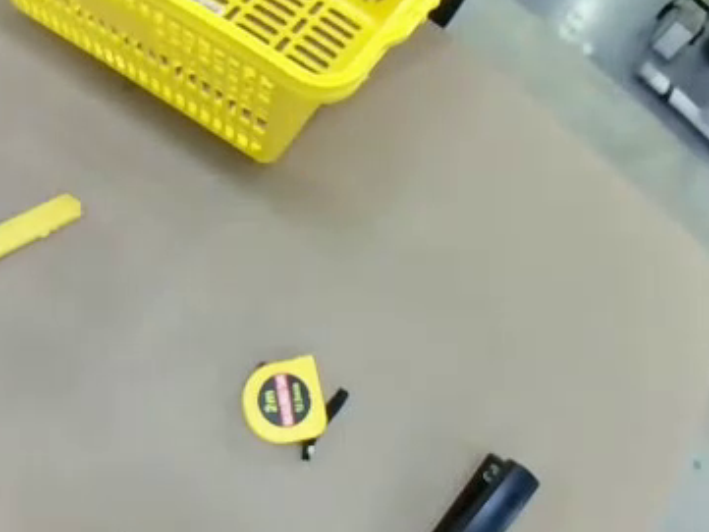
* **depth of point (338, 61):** 61 cm
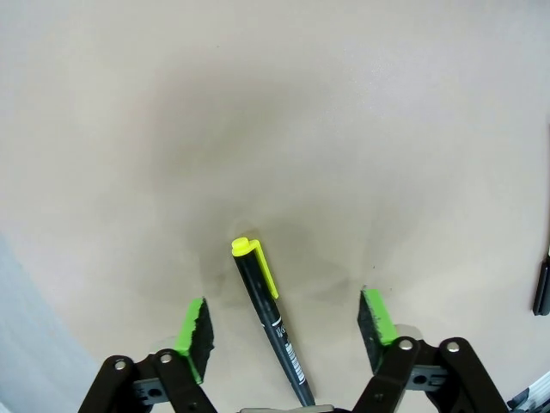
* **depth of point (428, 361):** 9 cm
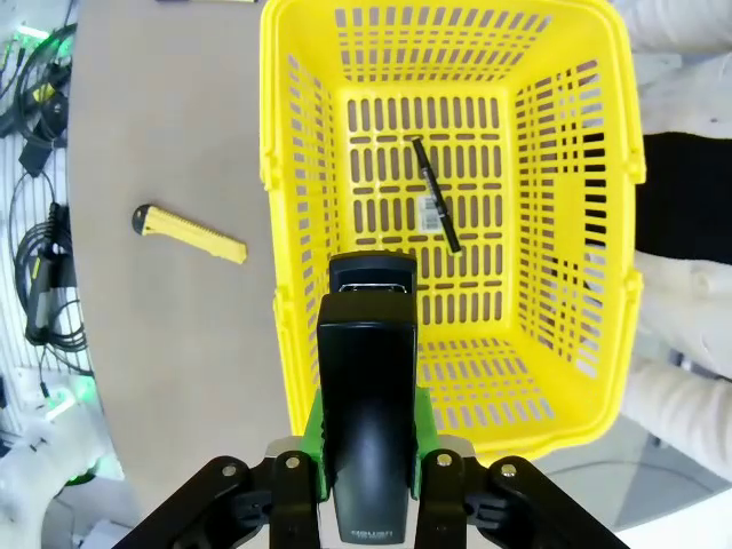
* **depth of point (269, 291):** 46 cm
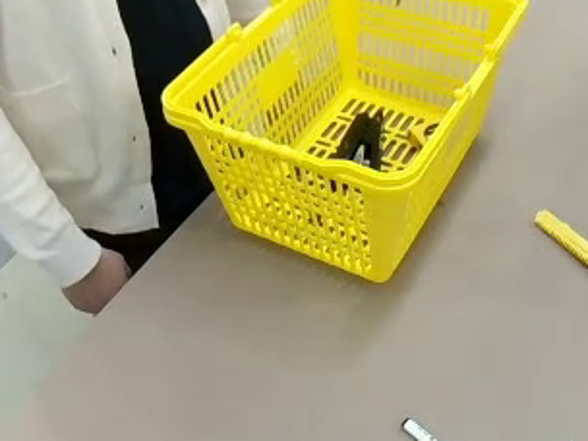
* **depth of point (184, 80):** 66 cm
